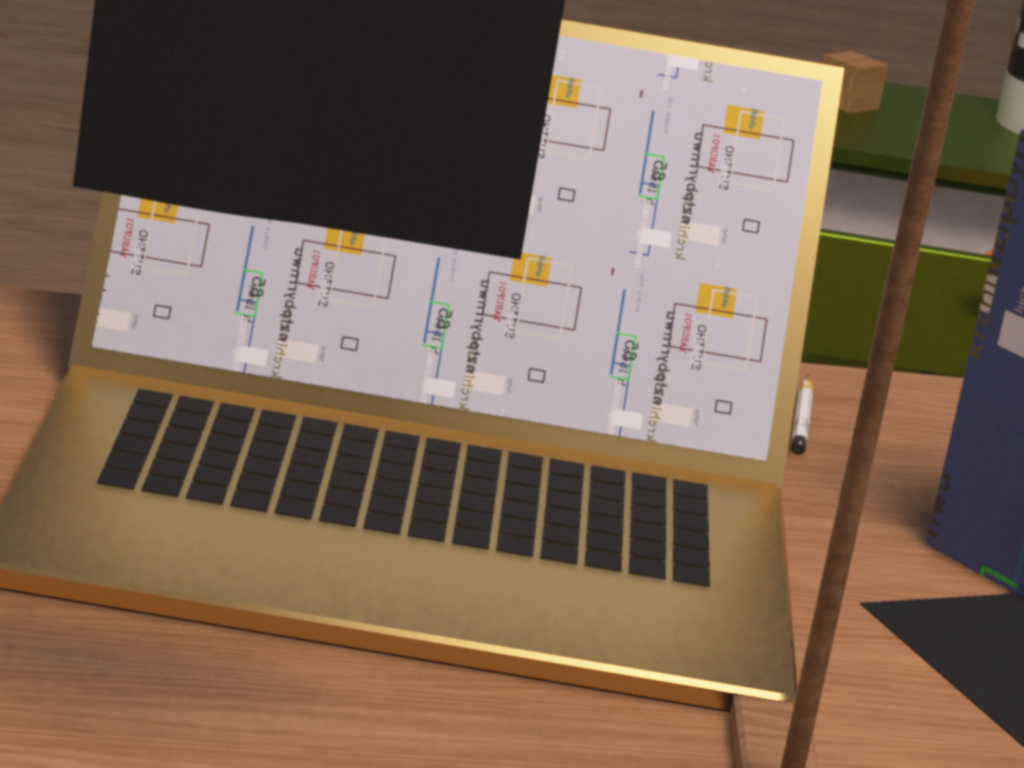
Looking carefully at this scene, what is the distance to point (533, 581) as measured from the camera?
1314 millimetres

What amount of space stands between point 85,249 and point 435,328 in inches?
78.42

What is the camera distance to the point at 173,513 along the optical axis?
1.319m

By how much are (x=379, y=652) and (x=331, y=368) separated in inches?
9.30

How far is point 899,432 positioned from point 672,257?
178 millimetres

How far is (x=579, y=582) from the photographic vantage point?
132.0cm

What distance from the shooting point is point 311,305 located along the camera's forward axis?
146.4 centimetres

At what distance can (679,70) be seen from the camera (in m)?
1.495

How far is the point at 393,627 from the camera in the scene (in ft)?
4.106

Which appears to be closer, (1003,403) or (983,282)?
(1003,403)

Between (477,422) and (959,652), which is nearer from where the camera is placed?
(959,652)

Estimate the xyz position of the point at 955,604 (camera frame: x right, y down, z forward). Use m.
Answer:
(0.195, 0.097, 1.390)

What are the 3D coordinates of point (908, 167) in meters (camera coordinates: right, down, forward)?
(0.293, -0.160, 2.338)

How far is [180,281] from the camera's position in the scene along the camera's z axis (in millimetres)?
1463

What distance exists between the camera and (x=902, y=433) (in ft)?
5.182

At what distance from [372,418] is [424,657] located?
0.222m

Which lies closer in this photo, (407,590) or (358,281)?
(407,590)
